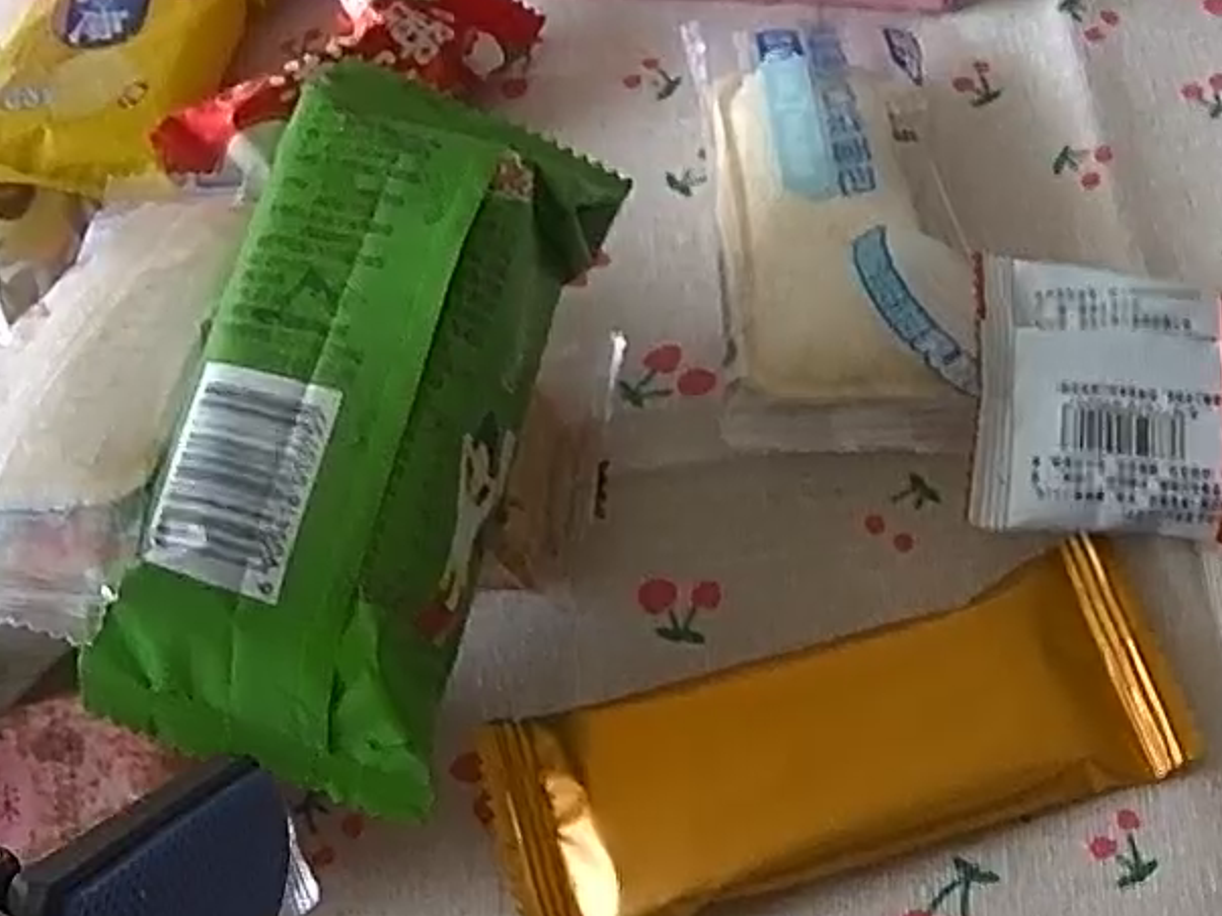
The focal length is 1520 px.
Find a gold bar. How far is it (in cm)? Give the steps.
Position in the image: (842, 756)
Edges: (499, 858), (1156, 646)
Size in the image = sqrt((1156 - 499)**2 + (858 - 646)**2) = 690 px
Real size ~ 10.5 cm
Distance from the camera = focal length * real size / size in the image = 1520 * 10.5 / 690 = 23.1 cm
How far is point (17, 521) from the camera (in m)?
0.197
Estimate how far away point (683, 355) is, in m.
0.273
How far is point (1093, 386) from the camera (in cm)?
24.1
